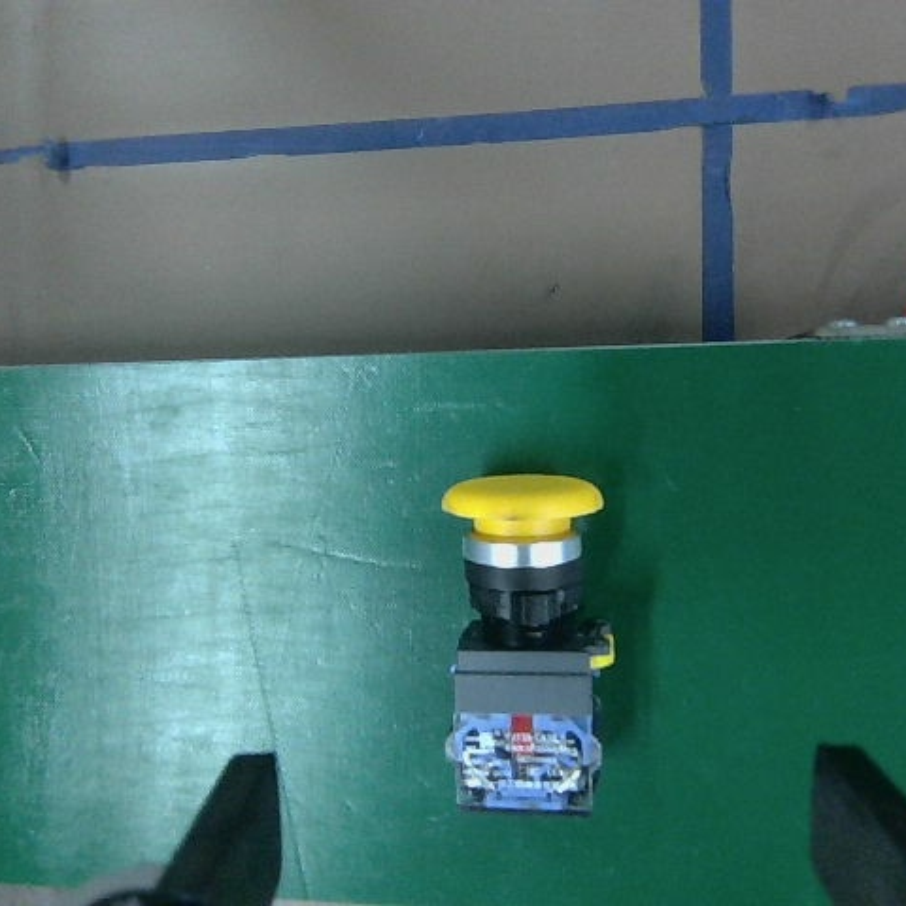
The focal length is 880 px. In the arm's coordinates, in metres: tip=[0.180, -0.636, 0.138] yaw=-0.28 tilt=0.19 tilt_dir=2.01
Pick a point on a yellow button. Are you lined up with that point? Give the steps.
Yellow button: at (512, 508)
Spot straight below the gripper: (552, 704)
Gap right in the picture ≈ -0.009 m
Gap up in the picture ≈ 0.045 m
Picture right, in the arm's axes = (cos(yaw), sin(yaw)) = (cos(-0.28), sin(-0.28)) = (0.961, -0.276)
Picture up, in the arm's axes = (-sin(yaw), cos(yaw)) = (0.276, 0.961)
Move = gap right × picture right + gap up × picture up = -0.009 × (0.961, -0.276) + 0.045 × (0.276, 0.961) = (0.004, 0.046) m
Goal = tip + move = (0.180, -0.636) + (0.004, 0.046) = (0.184, -0.590) m
Distance to move = √(0.004² + 0.046²) = 0.046 m
Lined up (within 0.02 m)? 0.046 ≥ 0.02, so no
